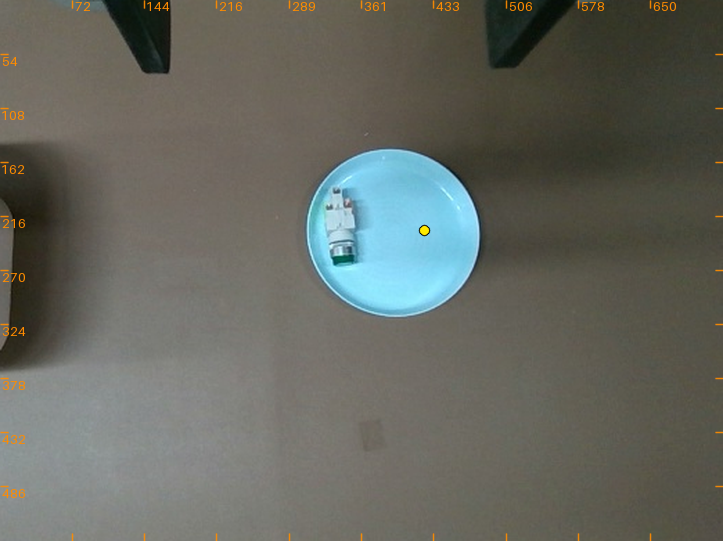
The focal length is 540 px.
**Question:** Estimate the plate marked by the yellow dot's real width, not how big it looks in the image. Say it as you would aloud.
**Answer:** Nineteen centimetres.

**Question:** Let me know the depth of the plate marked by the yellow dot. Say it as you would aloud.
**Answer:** Fifty-eight centimetres.

